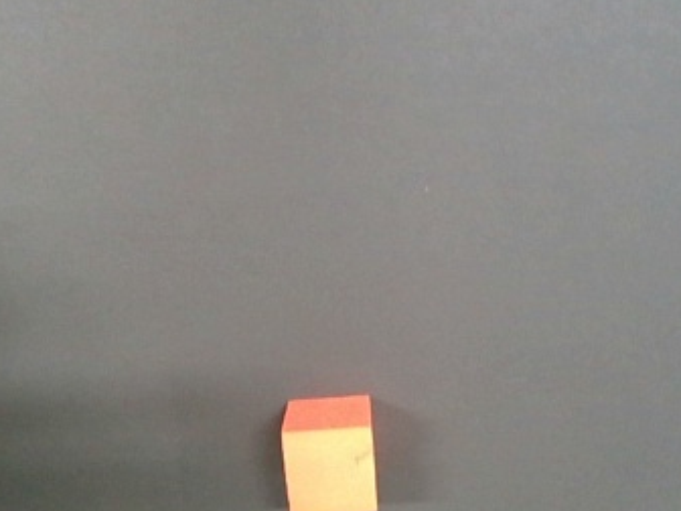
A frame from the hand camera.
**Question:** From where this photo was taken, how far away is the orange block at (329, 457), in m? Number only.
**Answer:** 0.523

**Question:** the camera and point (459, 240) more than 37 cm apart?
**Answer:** yes

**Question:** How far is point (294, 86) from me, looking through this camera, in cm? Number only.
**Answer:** 53.9

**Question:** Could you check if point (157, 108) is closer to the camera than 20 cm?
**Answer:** no

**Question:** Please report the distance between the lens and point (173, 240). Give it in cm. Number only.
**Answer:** 55.9

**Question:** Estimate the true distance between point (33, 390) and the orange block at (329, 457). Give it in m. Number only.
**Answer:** 0.235

